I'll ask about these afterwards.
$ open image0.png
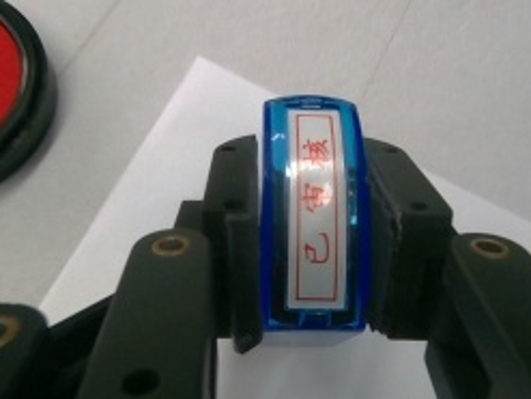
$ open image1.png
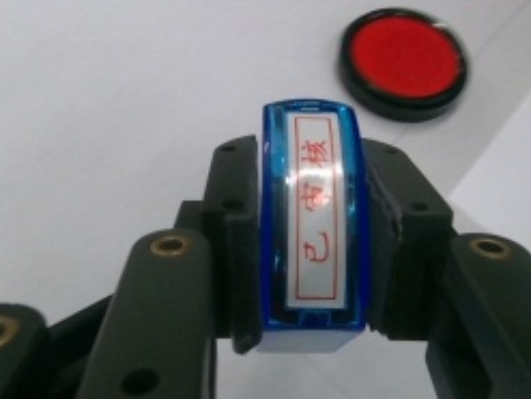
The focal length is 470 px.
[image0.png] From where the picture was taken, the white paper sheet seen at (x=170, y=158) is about 148 mm away.
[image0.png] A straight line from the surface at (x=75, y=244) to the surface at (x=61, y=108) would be 45 mm long.
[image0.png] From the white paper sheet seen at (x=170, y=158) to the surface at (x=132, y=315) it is 91 mm.
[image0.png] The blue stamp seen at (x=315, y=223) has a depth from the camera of 99 mm.
